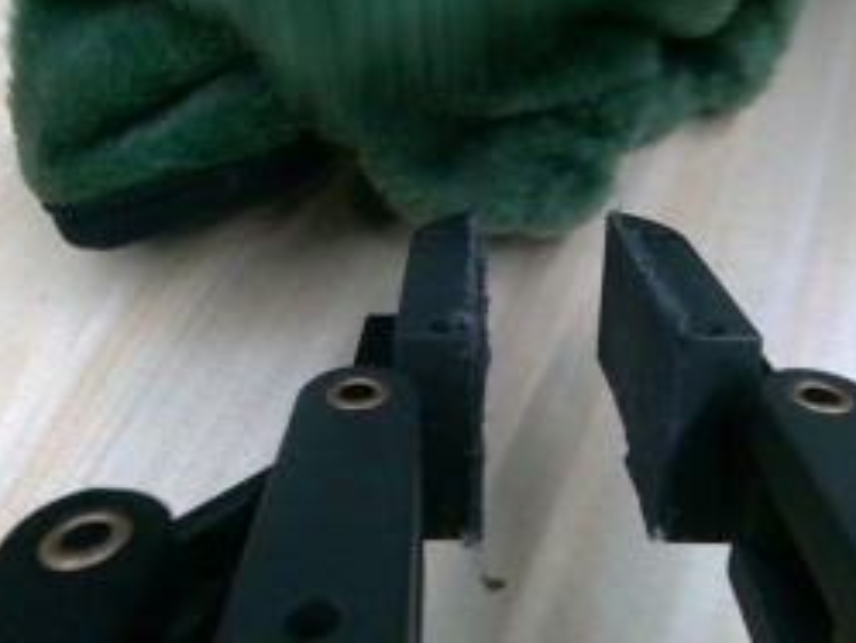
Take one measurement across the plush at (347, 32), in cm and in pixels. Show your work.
True size ≈ 14.6 cm
Edges: (12, 32), (788, 32)
Apparent size = 788 - 12 = 776 px
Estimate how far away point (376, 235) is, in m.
0.152
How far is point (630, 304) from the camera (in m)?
0.091
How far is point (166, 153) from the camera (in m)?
0.127
